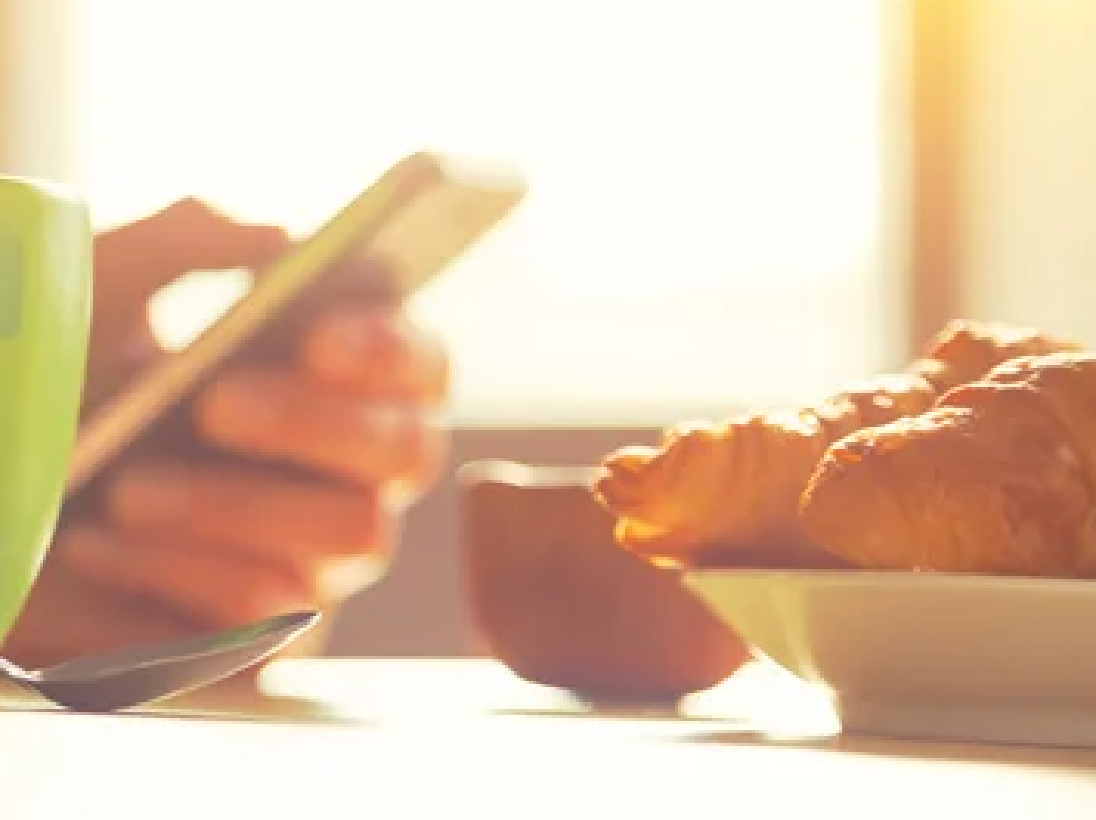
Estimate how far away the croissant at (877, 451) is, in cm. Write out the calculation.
Edges: (602, 463), (1095, 460)
Physical size ≈ 8.4 cm
Size in the image = √((1095 - 602)² + (463 - 460)²) = 493 px
Focal length ≈ 4610 px
Depth = focal length · physical size / size in the image = 4610 · 8.4 / 493 = 78.5 cm
